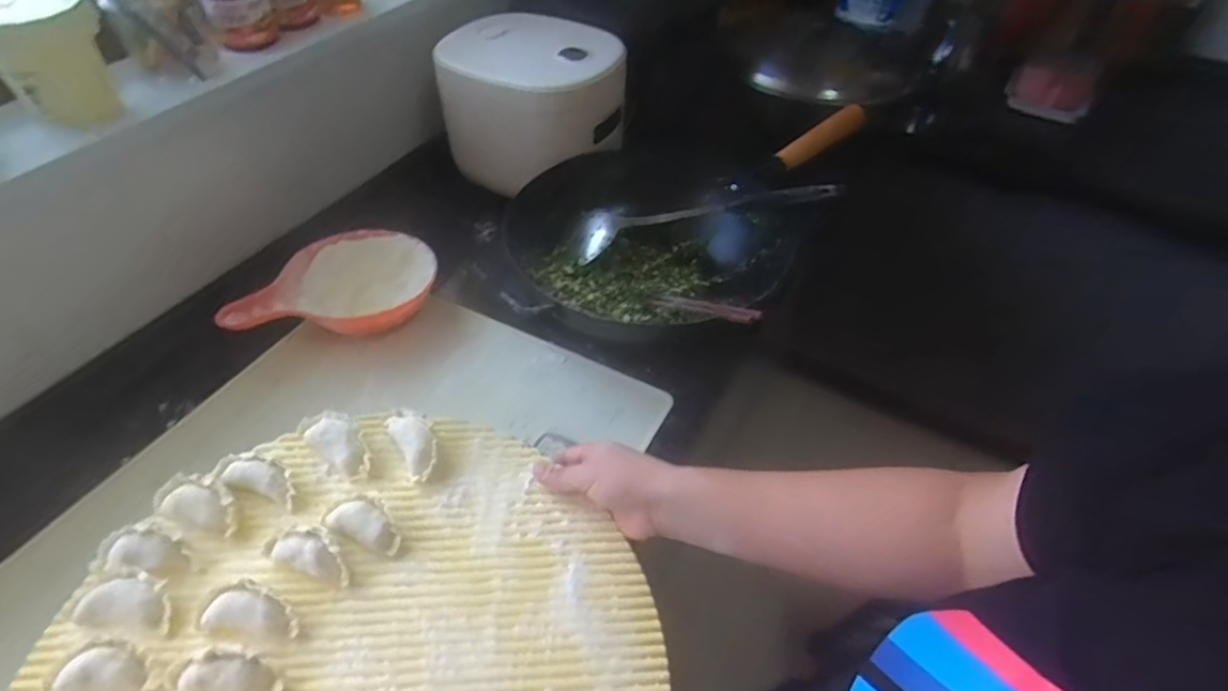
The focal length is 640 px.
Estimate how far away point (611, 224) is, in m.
0.762
